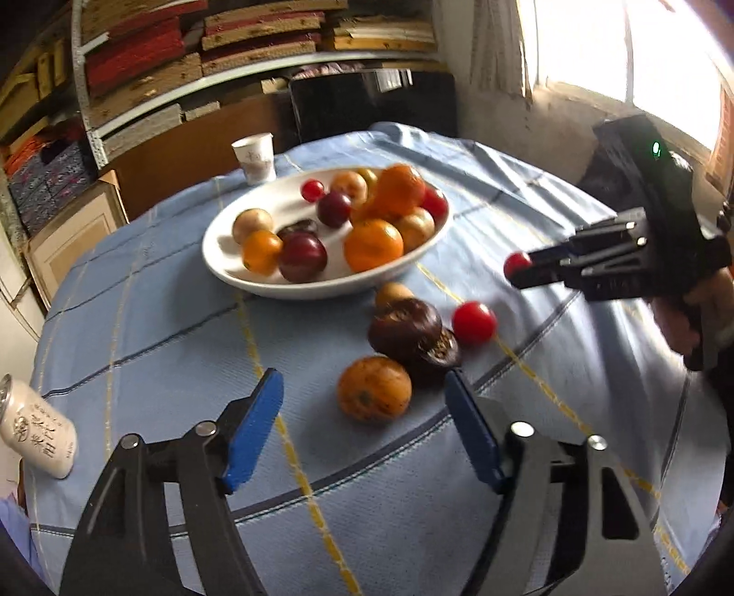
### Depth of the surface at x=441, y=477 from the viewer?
0.127 metres or so.

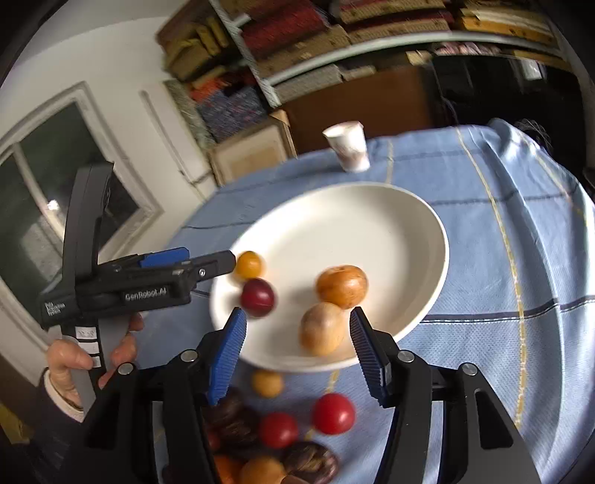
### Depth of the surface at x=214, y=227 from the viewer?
0.499 metres or so.

